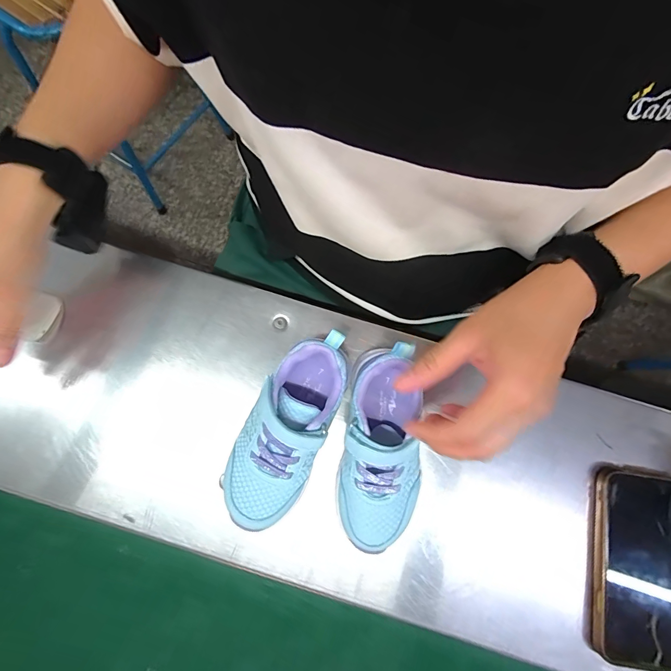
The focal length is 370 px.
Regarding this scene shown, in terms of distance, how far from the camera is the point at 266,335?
1.175 ft

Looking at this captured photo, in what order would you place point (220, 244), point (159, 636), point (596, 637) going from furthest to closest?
1. point (220, 244)
2. point (159, 636)
3. point (596, 637)

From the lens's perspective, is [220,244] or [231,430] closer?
[231,430]

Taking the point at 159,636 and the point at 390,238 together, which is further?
the point at 159,636

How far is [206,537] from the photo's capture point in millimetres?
324

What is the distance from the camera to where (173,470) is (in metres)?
0.33

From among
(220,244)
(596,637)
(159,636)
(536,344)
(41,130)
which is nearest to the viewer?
(536,344)

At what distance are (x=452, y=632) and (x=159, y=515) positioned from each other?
0.886ft

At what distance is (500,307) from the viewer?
247 mm

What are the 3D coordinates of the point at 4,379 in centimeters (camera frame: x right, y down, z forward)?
(-30.6, 4.1, 34.4)

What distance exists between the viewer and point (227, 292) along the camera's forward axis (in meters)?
0.36

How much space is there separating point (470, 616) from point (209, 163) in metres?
1.29

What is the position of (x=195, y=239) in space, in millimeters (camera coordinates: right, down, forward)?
(-429, -294, 1139)

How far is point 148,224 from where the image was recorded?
1.13m

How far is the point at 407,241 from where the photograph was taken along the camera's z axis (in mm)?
280

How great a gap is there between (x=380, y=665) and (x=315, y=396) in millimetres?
240

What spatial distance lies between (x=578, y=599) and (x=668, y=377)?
3.435 ft

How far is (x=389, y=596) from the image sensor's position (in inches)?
12.30

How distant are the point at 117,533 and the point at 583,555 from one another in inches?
16.56

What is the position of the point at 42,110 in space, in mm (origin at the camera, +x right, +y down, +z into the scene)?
(-215, -165, 274)

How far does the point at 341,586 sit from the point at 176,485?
0.547 feet

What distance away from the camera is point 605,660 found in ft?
1.01
